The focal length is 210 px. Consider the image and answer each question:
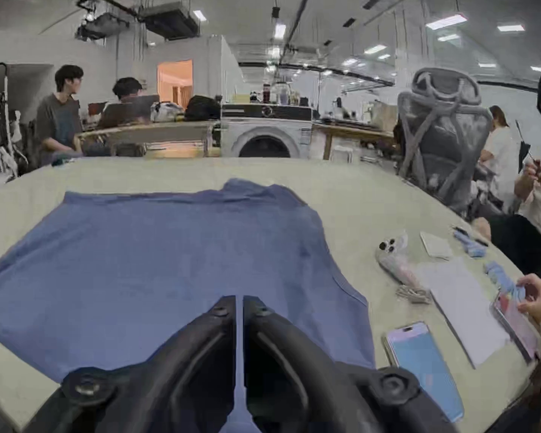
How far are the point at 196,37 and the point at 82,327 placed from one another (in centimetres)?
687.9

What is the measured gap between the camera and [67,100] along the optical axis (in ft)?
3.321

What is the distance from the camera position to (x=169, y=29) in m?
3.588

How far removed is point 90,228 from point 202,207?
25.4cm

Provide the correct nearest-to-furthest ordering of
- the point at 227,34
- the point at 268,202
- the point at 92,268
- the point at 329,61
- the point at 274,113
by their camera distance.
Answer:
the point at 92,268 < the point at 268,202 < the point at 274,113 < the point at 227,34 < the point at 329,61

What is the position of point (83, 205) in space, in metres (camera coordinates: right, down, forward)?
(-0.476, -0.021, 0.407)

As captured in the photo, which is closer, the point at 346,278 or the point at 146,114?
the point at 346,278

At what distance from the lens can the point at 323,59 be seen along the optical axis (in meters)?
6.360

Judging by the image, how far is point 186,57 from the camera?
4.598 m

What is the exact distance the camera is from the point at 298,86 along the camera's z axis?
6.708 meters

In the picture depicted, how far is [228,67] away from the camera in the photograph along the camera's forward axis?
222.74 inches

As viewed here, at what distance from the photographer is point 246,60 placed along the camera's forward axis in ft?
20.123

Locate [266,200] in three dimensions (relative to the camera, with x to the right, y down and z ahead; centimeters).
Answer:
(-0.8, -3.6, 49.2)

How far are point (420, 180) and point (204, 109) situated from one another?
1255 millimetres

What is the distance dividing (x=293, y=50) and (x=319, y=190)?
7.983 meters

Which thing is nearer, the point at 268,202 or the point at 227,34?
the point at 268,202

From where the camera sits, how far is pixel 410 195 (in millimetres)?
703

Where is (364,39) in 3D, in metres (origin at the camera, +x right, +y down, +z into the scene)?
(3.502, -5.869, 5.288)

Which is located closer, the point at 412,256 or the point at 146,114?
the point at 412,256

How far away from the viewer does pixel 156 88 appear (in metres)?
4.846

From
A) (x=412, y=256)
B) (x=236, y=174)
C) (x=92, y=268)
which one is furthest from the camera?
(x=236, y=174)

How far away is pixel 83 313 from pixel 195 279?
0.163 m

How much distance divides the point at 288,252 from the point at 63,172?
42.54 inches
